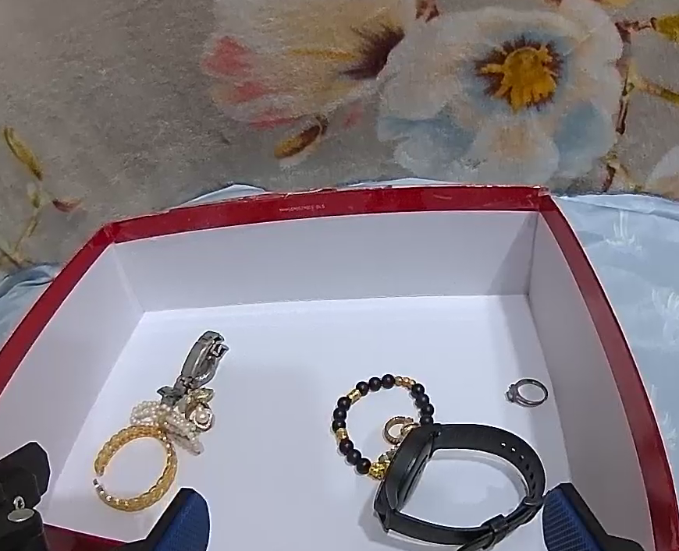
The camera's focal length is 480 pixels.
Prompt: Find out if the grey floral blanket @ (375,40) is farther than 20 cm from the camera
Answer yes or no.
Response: yes

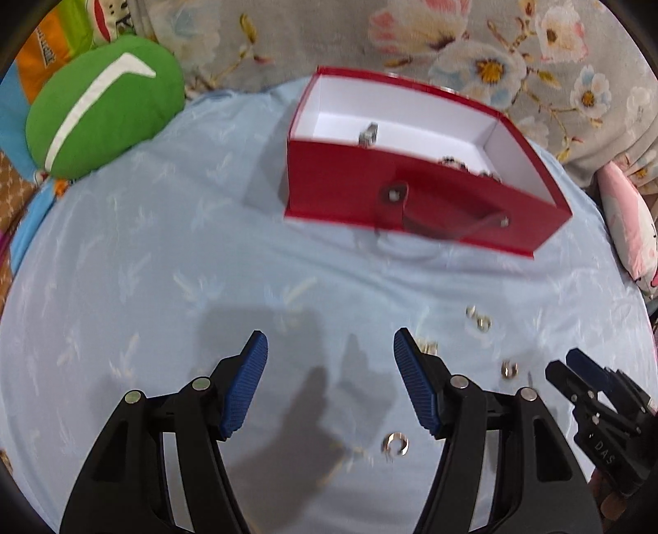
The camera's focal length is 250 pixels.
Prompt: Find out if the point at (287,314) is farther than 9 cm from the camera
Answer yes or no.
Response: yes

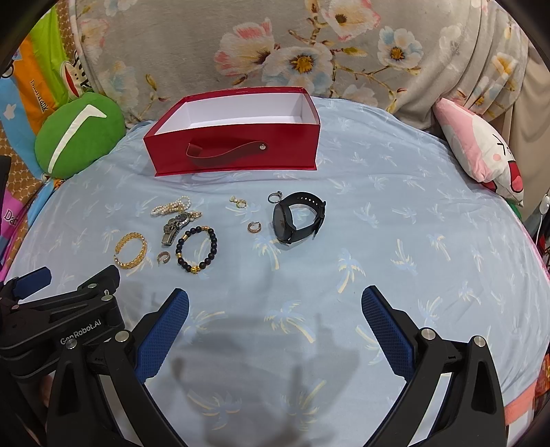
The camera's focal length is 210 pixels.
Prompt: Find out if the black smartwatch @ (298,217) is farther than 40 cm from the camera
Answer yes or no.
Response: no

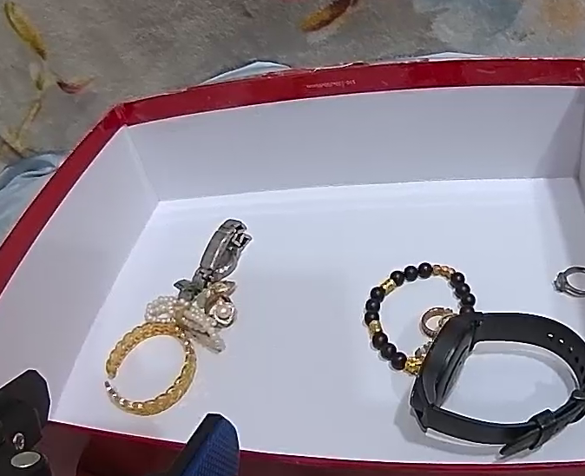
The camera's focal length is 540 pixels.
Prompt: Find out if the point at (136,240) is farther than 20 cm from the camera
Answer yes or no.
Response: yes

